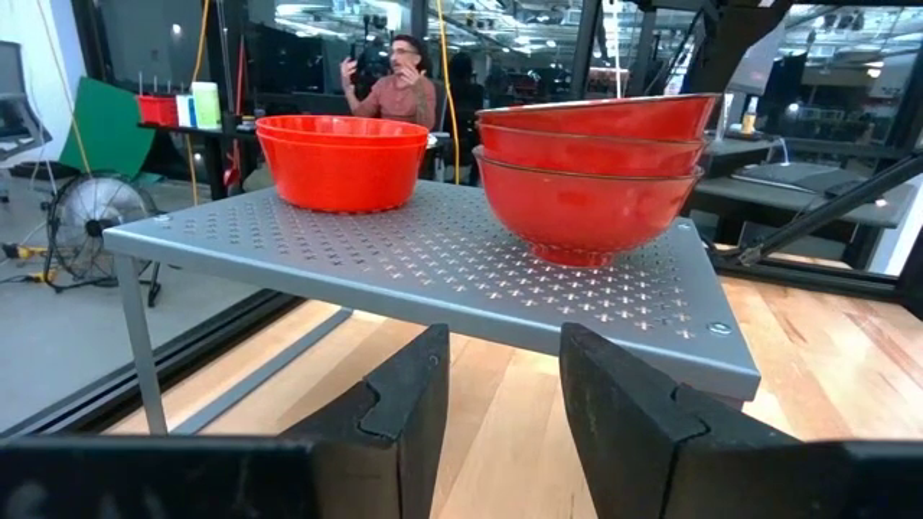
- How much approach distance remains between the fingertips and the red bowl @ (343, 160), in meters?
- 0.215 m forward.
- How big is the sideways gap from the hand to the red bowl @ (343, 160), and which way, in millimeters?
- 91 mm left.
